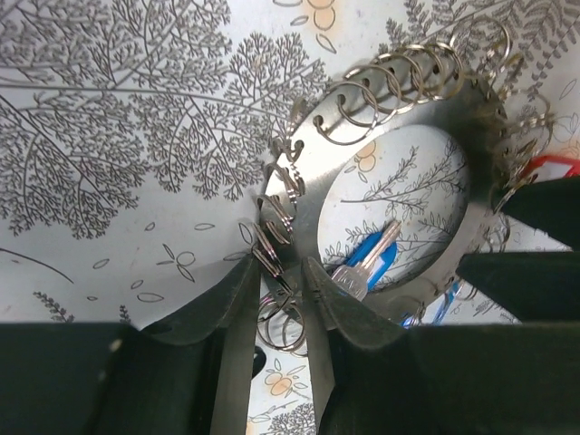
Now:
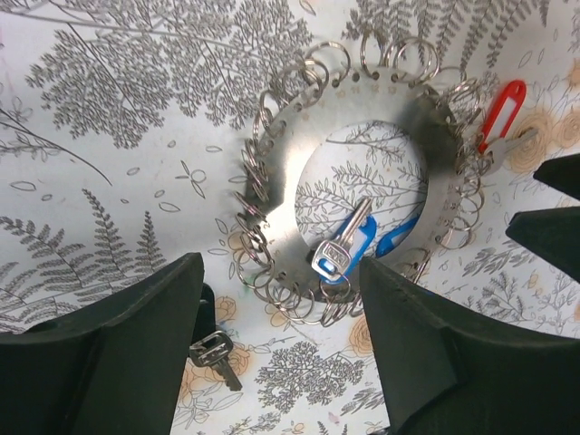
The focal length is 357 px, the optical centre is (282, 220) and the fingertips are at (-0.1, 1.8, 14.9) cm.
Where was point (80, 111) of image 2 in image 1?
[20, 200]
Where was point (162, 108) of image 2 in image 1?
[135, 185]
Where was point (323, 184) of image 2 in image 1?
[335, 248]
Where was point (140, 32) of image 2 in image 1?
[100, 91]
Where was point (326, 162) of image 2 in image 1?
[340, 225]
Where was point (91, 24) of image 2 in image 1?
[26, 85]
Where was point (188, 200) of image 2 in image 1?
[173, 287]
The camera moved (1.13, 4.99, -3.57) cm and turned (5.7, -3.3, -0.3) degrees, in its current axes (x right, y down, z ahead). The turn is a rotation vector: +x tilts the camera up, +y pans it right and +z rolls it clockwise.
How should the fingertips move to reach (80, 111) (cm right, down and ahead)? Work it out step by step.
In image 1: (20, 200)
Lens distortion: small
Without the rotation = (20, 200) rotated by (-5.7, 3.3, 0.3) degrees = (51, 234)
Disparity in y = 234 - 111 = 123 px
Pixels from centre = 234 - 220 = 14 px
Depth = (focal length * move down - pixels from centre * move ahead) / disparity = (357 * 4.99 - 14 * (-3.57)) / 123 = (1781.43 - (-49.98)) / 123 = 1831.41 / 123 = 14.9 cm
Right of the camera ~ -8.6 cm
Down from the camera ~ -4.6 cm
Offset = (right, down, depth) - fingertips = (-8.6, -4.6, 14.9) - (-0.1, 1.8, 14.9) = (-8.5, -6.4, 0.0) cm
Between the fingers? no
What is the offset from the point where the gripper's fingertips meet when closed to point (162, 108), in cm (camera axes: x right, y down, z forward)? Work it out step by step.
In image 1: (135, 185)
Lens distortion: small
Without the rotation = (135, 185) rotated by (-5.7, 3.3, 0.3) degrees = (159, 220)
Disparity in y = 220 - 108 = 112 px
Pixels from centre = 220 - 220 = 0 px
Depth = (focal length * move down - pixels from centre * move ahead) / disparity = (357 * 4.99 - 0 * (-3.57)) / 112 = (1781.43 - 0) / 112 = 1781.43 / 112 = 15.9 cm
Right of the camera = (x - centre x) * depth / focal length = (162 - 282) * 15.9 / 357 = -5.3 cm
Down from the camera = (y - centre y) * depth / focal length = (108 - 220) * 15.9 / 357 = -5.0 cm
Offset = (right, down, depth) - fingertips = (-5.3, -5.0, 15.9) - (-0.1, 1.8, 14.9) = (-5.2, -6.8, 1.0) cm
Between the fingers? no
